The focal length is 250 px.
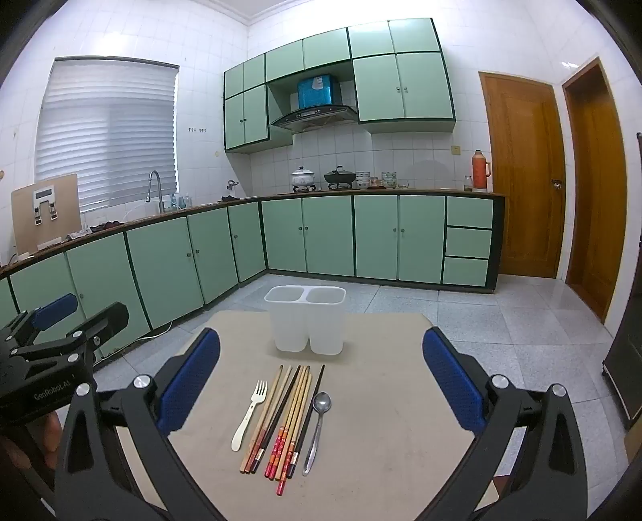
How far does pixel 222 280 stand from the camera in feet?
6.236

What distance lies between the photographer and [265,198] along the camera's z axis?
2.248m

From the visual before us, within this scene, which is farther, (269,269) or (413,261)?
(269,269)

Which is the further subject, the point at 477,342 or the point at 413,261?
the point at 413,261

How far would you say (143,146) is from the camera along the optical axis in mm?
1536

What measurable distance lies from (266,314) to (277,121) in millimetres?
2039

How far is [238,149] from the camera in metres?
2.428

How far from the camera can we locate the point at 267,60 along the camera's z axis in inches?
72.65

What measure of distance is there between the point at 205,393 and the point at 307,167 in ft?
8.225

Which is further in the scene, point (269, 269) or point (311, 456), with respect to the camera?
point (269, 269)

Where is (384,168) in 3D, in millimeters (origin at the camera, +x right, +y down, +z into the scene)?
(602, -900, 2196)

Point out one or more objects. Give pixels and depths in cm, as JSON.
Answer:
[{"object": "utensils", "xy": [287, 417], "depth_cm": 32.1}]

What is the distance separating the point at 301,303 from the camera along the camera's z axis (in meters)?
0.440

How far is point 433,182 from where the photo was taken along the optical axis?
203.9 cm

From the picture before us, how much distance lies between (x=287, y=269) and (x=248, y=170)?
139.5 centimetres

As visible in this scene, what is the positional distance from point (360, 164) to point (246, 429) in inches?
93.79

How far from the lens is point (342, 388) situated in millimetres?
379

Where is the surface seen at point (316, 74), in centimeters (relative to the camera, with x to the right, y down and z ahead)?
(-5.2, -179.8, 185.4)
